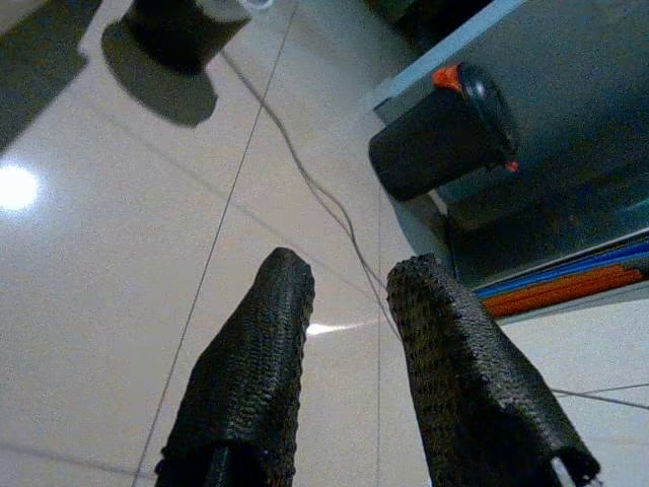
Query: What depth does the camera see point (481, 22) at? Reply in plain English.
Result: 140.3 centimeters, roughly.
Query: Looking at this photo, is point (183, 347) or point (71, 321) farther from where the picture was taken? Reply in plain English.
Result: The more distant is point (183, 347).
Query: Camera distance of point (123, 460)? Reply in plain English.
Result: I'd estimate 56.6 centimeters.
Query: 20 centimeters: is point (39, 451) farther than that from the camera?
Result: Yes
